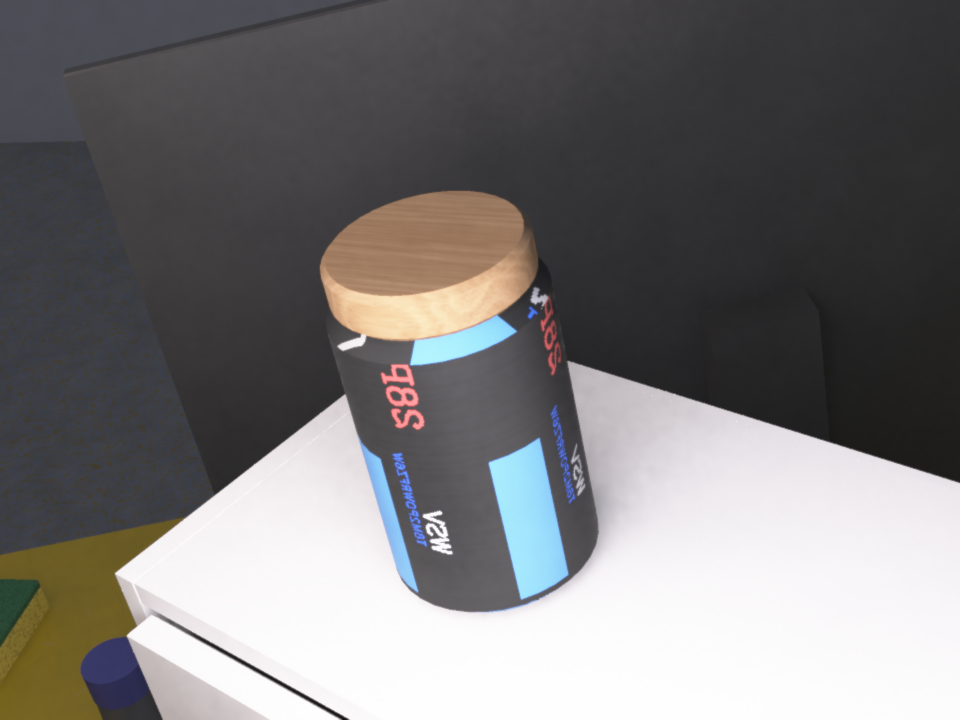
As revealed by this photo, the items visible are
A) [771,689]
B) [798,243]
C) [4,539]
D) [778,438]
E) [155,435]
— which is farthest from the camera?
[155,435]

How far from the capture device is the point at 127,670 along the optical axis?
0.72 metres

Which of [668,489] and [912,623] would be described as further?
[668,489]

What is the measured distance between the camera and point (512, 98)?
28.10 inches

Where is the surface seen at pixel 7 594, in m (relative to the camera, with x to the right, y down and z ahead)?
(-0.338, 0.168, 1.118)

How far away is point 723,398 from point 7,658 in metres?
0.57

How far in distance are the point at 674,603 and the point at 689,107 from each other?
0.31m

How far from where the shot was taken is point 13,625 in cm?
109.4

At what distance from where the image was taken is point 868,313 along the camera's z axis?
0.81 meters

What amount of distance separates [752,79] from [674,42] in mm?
43

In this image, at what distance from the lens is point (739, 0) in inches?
27.71

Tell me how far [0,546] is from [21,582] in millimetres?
1637

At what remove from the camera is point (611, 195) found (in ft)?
2.45

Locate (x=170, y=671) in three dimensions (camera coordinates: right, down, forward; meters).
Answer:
(-0.105, 0.106, 0.532)

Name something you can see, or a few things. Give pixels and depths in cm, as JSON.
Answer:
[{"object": "jar", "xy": [462, 399], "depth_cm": 44.4}]

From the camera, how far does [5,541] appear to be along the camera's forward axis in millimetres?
2689

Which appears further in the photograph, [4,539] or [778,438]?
[4,539]

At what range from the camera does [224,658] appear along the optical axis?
20.51 inches
